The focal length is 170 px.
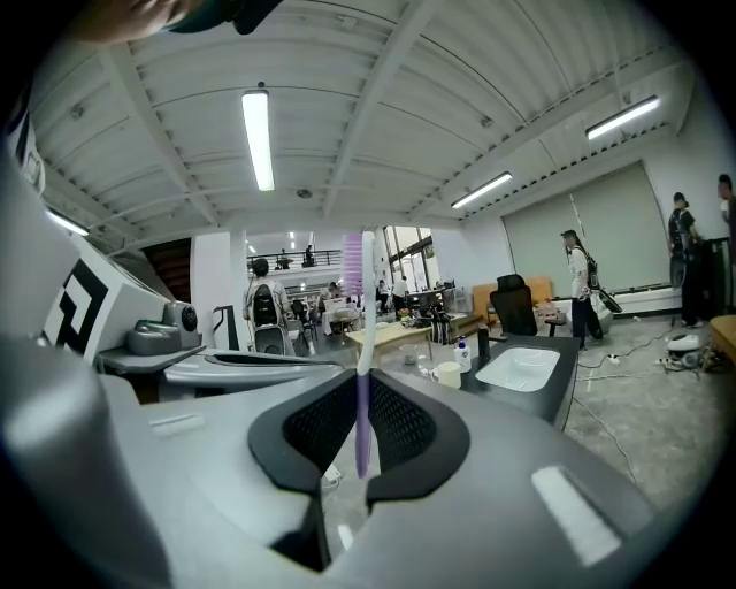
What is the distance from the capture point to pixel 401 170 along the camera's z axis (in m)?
2.292

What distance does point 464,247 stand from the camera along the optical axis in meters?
4.639

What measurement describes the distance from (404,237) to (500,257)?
2912mm

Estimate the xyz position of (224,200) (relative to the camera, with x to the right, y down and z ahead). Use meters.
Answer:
(-2.212, -1.385, 2.066)

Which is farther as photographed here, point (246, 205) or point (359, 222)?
point (359, 222)

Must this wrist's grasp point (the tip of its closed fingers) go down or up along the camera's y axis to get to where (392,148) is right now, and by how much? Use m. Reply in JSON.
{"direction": "up", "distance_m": 1.834}

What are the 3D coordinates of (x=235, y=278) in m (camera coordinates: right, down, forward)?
(-2.135, -0.178, 2.406)

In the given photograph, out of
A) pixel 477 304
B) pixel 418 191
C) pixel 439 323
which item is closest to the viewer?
pixel 439 323

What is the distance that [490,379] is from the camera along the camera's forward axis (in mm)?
649

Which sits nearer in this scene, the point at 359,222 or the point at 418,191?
the point at 418,191

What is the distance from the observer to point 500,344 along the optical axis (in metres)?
0.897

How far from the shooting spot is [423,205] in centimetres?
330.9

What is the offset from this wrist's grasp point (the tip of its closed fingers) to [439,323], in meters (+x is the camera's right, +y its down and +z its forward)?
(0.803, 0.320, 1.705)

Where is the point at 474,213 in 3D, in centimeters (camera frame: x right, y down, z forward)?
(293.7, -211.0, 411.7)

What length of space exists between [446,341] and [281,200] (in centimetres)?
318.5

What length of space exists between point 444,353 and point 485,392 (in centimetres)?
255.3

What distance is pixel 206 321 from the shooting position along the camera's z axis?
98.45 inches

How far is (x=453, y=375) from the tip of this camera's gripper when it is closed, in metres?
0.636

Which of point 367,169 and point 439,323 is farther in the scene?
point 367,169

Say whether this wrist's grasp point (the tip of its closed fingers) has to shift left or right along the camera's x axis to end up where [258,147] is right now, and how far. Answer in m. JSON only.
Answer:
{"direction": "left", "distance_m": 0.962}

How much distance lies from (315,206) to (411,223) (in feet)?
7.226

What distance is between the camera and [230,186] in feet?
5.932

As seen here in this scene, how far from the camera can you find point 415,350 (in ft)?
9.011

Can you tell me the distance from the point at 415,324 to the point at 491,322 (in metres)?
3.094

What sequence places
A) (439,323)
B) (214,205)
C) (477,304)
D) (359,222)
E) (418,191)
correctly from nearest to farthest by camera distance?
(439,323) → (214,205) → (418,191) → (359,222) → (477,304)

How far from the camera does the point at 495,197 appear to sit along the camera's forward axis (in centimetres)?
321.2

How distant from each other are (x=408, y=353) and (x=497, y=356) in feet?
6.710
